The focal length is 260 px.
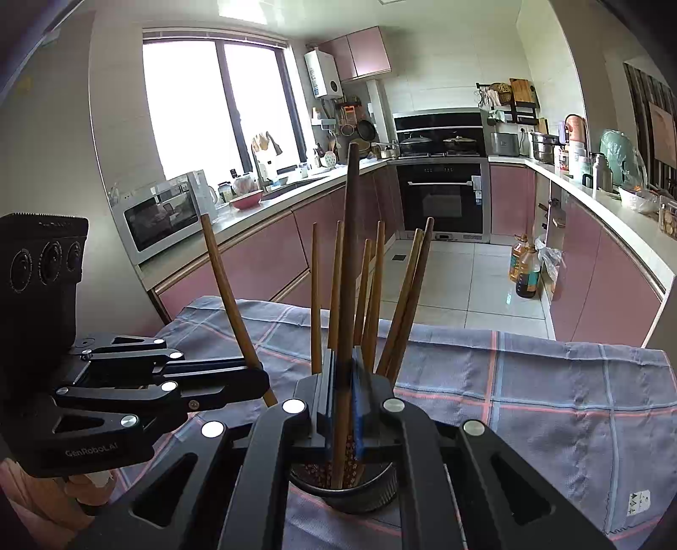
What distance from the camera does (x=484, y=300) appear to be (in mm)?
1477

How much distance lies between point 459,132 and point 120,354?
2.657 m

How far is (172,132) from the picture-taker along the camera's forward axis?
3.566ft

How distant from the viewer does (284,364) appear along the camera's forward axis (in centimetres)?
34.6

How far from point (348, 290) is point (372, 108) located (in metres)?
2.973

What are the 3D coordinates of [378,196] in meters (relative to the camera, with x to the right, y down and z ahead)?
(0.318, -0.805, 2.060)

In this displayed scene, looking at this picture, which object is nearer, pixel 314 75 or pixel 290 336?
pixel 290 336

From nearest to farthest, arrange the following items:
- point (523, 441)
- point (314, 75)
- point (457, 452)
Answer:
point (457, 452) < point (523, 441) < point (314, 75)

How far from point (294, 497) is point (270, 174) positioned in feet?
5.958

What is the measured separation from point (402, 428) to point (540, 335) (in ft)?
4.971

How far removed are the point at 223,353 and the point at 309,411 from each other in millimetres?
369

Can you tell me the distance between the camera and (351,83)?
2126 millimetres

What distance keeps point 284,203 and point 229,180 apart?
0.670m

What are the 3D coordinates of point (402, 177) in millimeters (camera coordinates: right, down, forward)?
(561, -1040, 2122)

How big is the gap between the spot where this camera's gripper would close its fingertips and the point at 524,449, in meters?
0.207

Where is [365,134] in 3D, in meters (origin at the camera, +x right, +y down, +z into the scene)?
(0.272, -1.702, 2.416)

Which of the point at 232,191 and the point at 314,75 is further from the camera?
the point at 314,75

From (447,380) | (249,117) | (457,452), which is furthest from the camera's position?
(249,117)

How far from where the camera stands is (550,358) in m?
0.231

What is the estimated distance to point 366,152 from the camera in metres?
2.448

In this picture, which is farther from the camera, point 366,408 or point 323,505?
point 323,505

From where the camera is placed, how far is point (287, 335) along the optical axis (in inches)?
15.59

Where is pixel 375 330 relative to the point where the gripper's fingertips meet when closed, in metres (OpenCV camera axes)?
(0.022, -0.011, 0.044)

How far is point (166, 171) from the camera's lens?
1.128 m

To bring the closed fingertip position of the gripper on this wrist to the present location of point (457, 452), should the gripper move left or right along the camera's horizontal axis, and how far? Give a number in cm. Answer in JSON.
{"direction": "right", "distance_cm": 3.4}

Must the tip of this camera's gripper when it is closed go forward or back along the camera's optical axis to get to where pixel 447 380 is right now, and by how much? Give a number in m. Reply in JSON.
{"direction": "forward", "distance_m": 0.134}

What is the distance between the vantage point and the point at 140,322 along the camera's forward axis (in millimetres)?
535
